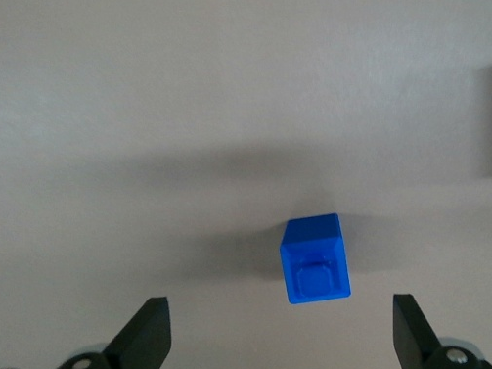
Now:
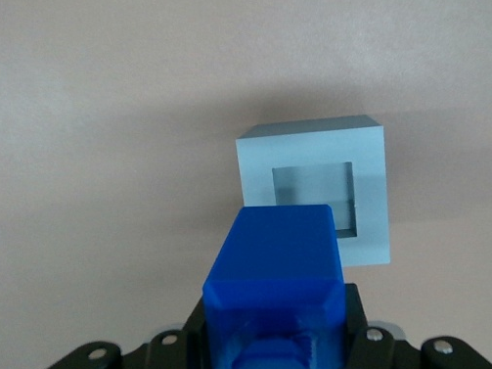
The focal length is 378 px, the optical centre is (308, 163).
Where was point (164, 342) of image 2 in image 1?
on the gripper
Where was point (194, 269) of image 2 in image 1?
[425, 205]
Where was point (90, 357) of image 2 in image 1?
on the gripper
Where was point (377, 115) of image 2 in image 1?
out of view
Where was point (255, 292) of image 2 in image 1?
moved
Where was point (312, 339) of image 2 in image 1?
moved
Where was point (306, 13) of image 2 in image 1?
out of view
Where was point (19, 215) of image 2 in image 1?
[252, 138]
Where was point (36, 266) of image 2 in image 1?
[259, 194]
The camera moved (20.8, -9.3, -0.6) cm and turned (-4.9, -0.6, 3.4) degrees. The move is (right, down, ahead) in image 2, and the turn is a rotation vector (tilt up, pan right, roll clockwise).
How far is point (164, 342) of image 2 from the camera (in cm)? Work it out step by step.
Same point in image 1: it moves with the camera, so can't triangulate
Depth ≈ 10.6 cm
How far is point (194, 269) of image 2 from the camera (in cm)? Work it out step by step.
Same point in image 1: (425, 205)
Lens distortion: small
Without the rotation = (425, 205) rotated by (4.9, 0.6, -3.4) degrees = (430, 166)
Disparity in x = 430 − 194 = 236 px
Pixels from centre = 430 − 308 = 122 px
Depth = (focal length × move right − pixels from centre × move ahead) / disparity = (378 × 20.8 − 122 × (-0.6)) / 236 = (7862.4 − (-73.2)) / 236 = 7935.6 / 236 = 33.6 cm
